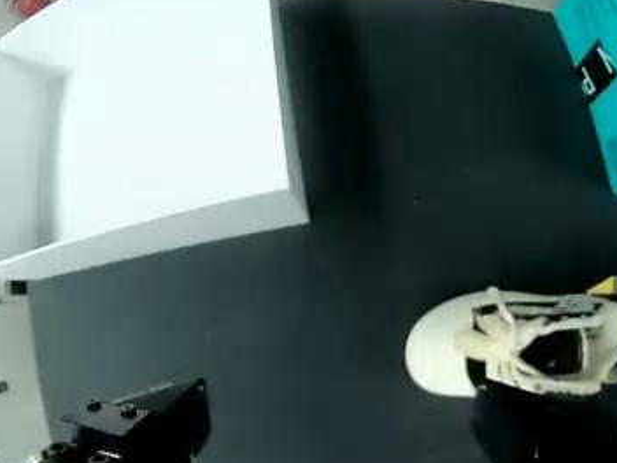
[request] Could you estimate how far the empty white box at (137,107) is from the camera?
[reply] That's 411 mm.
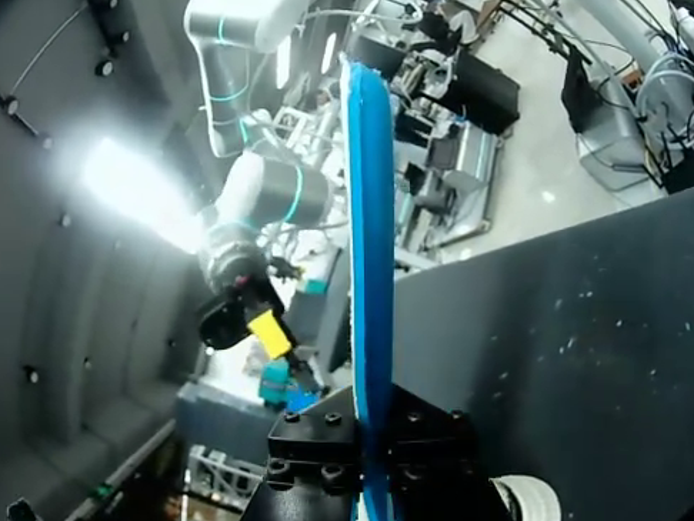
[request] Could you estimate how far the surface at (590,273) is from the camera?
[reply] That's 172 mm.
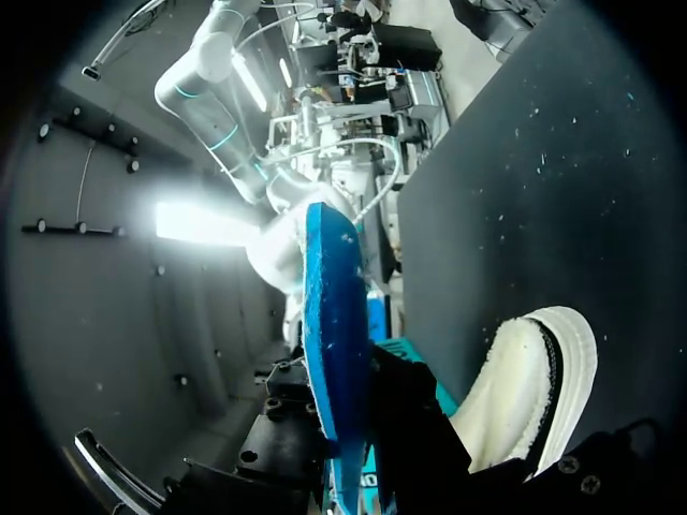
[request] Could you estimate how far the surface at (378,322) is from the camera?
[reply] That's 1471 mm.
